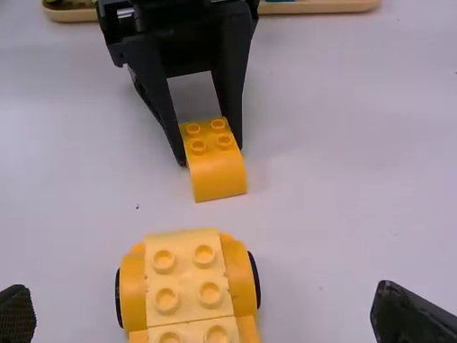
Distance from the fingertips to the toy car: 4 cm.
Among the studded yellow block at (214, 160) and the black wheel at (258, 293), the end effector's fingertips are closer to the black wheel.
